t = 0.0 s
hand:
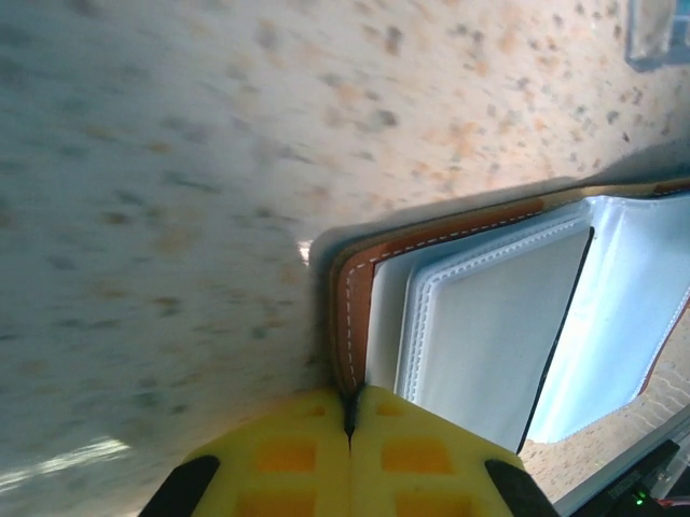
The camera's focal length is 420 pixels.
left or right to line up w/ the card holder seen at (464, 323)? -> Aligning the TCP with the card holder seen at (464, 323) requires a shift to the right.
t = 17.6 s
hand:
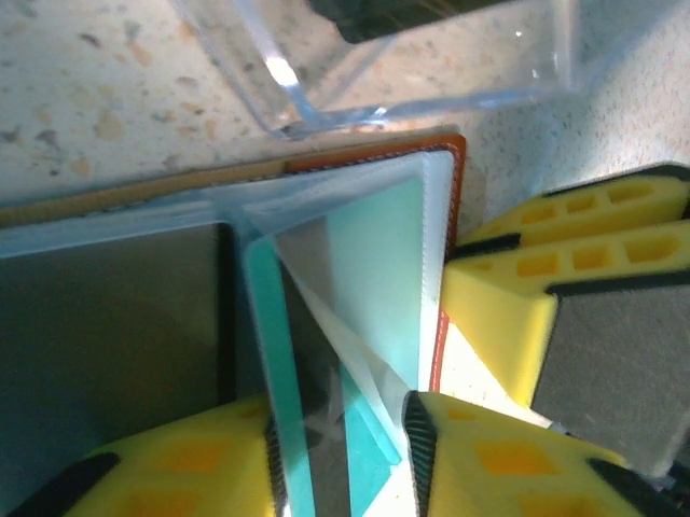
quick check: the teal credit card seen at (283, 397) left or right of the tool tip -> Horizontally, the teal credit card seen at (283, 397) is offset from the gripper to the left.
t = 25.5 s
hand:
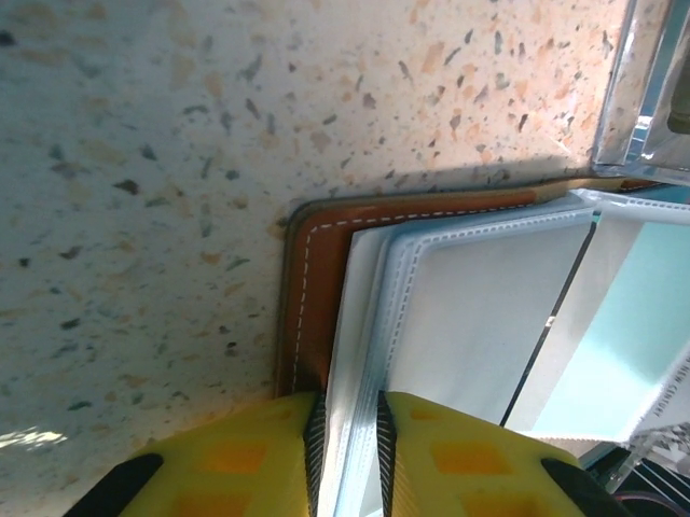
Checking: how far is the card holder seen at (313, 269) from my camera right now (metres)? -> In camera coordinates, the card holder seen at (313, 269) has a depth of 0.073 m.
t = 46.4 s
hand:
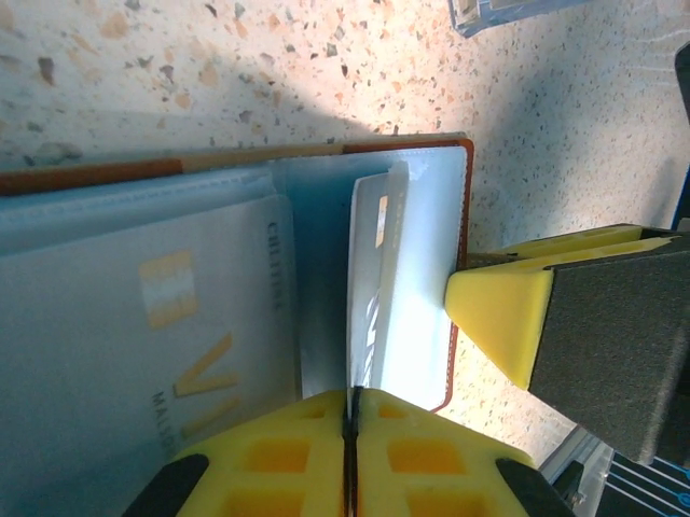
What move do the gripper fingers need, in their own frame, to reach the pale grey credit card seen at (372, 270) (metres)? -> The gripper-frame move from the fingertips to the pale grey credit card seen at (372, 270) is 0.005 m to the right, 0.022 m up and 0.025 m forward.
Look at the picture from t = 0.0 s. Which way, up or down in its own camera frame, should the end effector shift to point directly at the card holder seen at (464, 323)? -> To line up on the card holder seen at (464, 323), the camera view shows the gripper should go up.
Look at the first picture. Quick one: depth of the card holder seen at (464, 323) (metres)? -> The camera sees the card holder seen at (464, 323) at a depth of 0.091 m.
